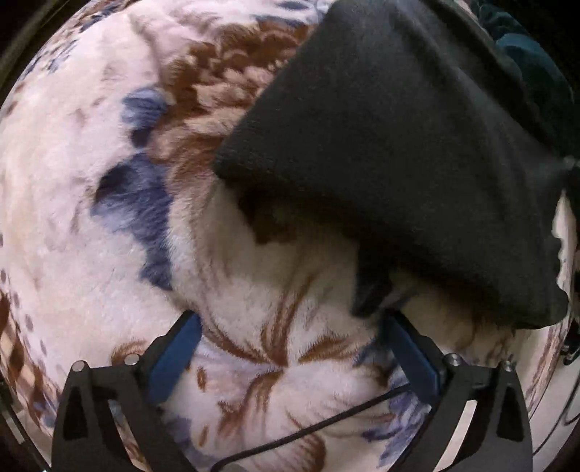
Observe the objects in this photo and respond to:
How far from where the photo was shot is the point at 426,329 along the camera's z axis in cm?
11.0

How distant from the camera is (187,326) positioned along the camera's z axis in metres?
0.092

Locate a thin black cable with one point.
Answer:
(326, 423)

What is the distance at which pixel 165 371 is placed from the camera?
6.6 cm

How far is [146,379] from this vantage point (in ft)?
0.172

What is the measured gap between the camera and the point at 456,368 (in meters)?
0.055

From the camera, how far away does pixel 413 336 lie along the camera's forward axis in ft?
0.272

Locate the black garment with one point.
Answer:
[399,145]

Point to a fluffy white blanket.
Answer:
[91,254]

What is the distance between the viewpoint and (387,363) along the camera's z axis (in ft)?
0.345

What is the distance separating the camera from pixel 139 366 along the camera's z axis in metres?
0.057
